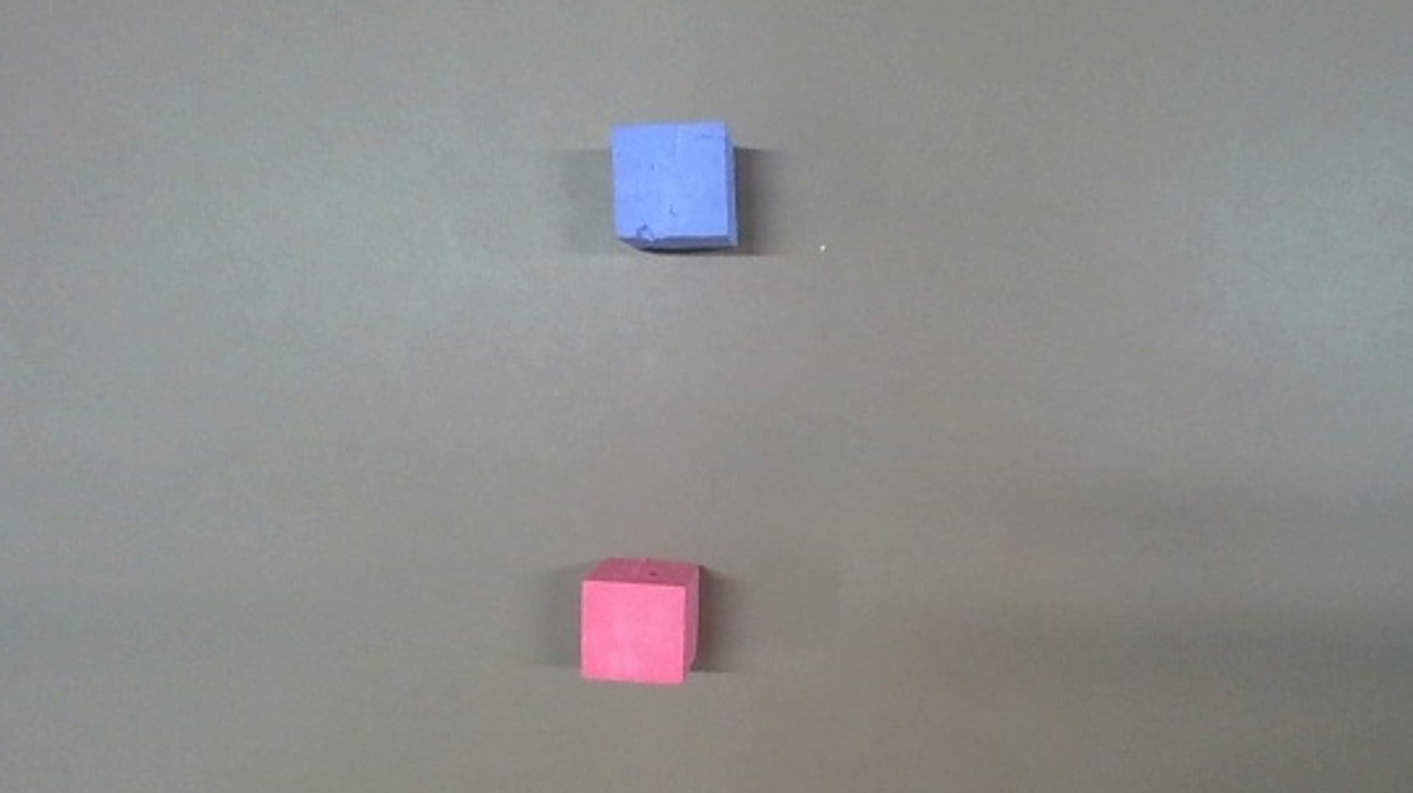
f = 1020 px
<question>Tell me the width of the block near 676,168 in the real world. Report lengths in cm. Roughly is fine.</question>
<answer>about 6 cm</answer>
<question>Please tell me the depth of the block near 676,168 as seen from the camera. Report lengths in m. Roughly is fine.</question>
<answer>about 0.54 m</answer>
